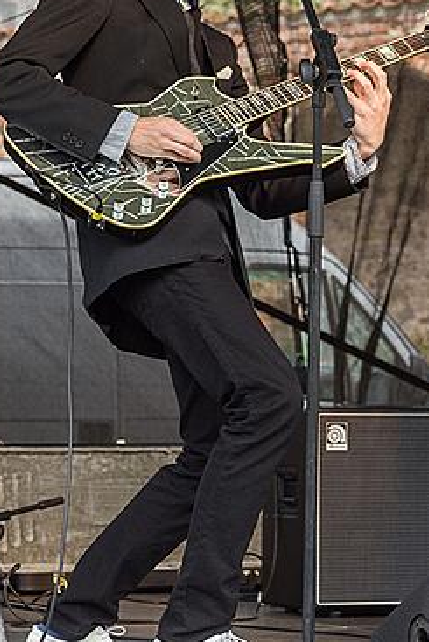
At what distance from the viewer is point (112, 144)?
584 cm

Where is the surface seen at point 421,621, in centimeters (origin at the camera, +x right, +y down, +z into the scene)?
(34, 50, 526)

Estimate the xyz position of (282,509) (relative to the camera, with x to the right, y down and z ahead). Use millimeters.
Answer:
(195, 540, 9128)

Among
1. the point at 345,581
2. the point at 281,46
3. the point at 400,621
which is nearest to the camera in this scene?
the point at 400,621

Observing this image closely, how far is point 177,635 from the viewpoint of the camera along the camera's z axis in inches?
227

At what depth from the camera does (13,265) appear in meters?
10.2

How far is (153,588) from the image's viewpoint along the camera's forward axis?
9.72 meters

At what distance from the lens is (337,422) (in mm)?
8370

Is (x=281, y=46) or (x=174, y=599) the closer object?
(x=174, y=599)

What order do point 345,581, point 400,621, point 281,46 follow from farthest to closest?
point 281,46
point 345,581
point 400,621

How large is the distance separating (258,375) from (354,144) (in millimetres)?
576

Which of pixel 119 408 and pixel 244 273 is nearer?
pixel 244 273

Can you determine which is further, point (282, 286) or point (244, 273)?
point (282, 286)

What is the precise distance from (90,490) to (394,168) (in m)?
1.63

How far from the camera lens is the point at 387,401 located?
1040cm

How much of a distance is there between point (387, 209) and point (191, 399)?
178 inches

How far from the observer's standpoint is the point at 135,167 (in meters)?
5.96

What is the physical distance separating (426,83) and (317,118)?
5.06m

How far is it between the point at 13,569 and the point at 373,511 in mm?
1067

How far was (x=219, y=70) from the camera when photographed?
629 cm

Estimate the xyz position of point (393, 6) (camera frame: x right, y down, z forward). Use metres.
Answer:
(0.60, -1.05, 10.65)

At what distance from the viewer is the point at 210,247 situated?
592 cm

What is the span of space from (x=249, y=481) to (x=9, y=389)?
14.3 ft
